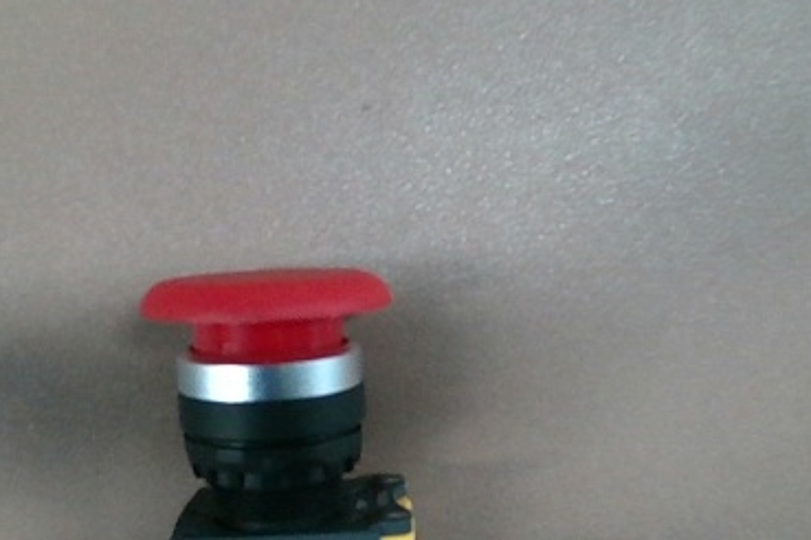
- the red cap at (267, 306) camera range (meters): 0.127
- breadth of the red cap at (267, 306) (meters): 0.015
- physical length of the red cap at (267, 306) (meters): 0.031
